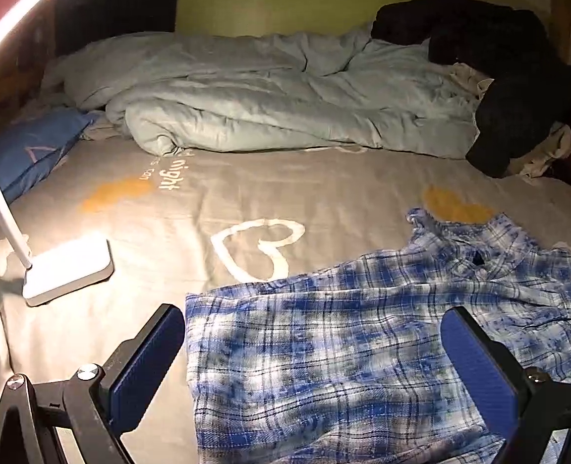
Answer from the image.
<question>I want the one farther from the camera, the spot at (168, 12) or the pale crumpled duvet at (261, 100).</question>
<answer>the spot at (168, 12)</answer>
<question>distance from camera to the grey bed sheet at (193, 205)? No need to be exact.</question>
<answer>0.44 m</answer>
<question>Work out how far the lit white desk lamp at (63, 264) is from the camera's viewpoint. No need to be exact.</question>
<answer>0.29 m</answer>
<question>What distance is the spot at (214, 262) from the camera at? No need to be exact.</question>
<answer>0.34 m</answer>
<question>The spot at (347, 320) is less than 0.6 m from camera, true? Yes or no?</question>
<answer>yes</answer>
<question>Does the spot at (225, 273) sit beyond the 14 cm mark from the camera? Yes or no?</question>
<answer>yes</answer>
